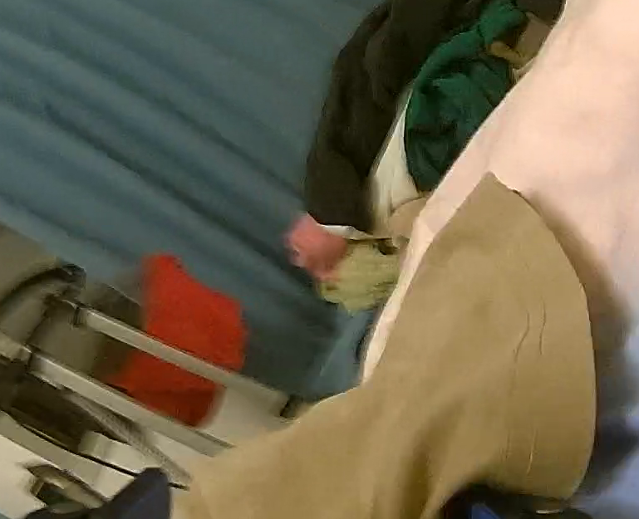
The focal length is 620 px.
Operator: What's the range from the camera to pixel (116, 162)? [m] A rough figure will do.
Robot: 1.3 m
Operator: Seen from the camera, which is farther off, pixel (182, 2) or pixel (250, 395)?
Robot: Pixel (182, 2)
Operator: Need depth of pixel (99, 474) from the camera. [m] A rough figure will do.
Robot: 1.6 m
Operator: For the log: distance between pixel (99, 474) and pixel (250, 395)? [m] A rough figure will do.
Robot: 0.9 m
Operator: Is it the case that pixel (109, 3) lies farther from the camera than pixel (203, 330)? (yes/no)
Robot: Yes
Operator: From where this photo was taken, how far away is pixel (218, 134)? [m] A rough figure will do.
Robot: 1.3 m
